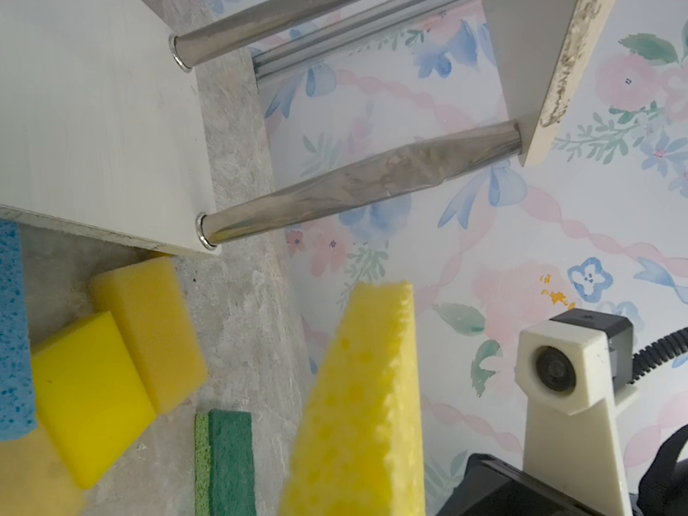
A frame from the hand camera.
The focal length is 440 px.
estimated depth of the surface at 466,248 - 0.721 m
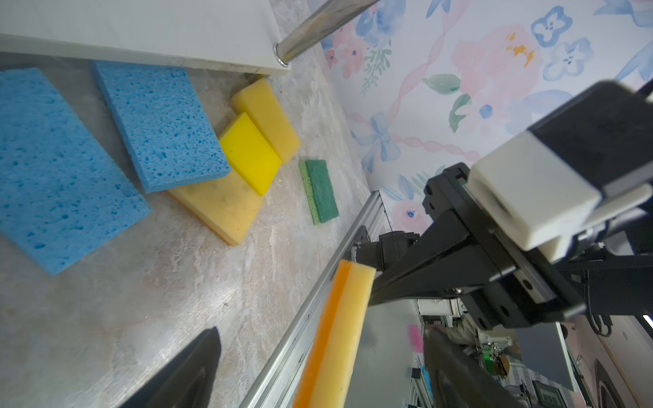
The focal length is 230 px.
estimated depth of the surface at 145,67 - 0.218 m
